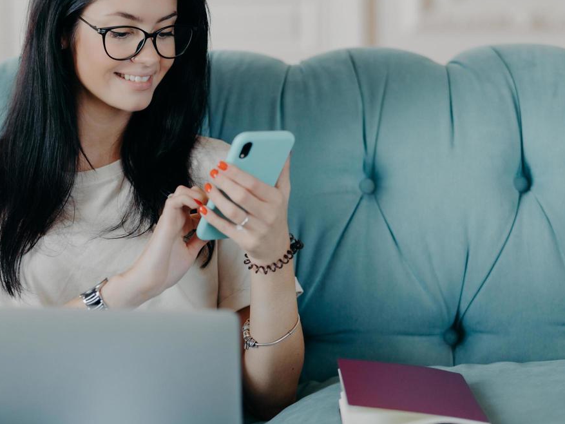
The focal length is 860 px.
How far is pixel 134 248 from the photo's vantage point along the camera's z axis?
1.18m

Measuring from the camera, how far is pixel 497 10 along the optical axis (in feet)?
9.85

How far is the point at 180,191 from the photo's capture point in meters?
1.05

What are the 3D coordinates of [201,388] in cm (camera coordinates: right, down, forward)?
(-8, 17, 81)

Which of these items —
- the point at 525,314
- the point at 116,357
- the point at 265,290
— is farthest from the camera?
the point at 525,314

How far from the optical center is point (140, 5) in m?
1.11

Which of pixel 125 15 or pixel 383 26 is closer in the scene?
pixel 125 15

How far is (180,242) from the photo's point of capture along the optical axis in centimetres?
109

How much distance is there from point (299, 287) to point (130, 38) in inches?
15.8

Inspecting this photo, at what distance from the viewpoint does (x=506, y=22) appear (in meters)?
3.01

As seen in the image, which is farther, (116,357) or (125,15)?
(125,15)

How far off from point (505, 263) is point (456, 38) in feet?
6.23

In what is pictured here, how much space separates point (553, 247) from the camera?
1.28m

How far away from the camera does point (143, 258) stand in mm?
1071

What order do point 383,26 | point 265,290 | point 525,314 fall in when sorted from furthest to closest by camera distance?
1. point 383,26
2. point 525,314
3. point 265,290

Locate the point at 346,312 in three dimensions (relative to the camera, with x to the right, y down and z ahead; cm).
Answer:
(9, 15, 128)

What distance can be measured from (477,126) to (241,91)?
0.36m

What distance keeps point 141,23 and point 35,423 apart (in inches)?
21.0

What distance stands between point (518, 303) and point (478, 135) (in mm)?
252

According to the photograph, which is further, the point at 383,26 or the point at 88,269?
the point at 383,26

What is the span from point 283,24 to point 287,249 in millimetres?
2086

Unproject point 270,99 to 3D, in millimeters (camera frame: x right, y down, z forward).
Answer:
(-18, -173, 1323)

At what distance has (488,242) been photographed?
1278 millimetres
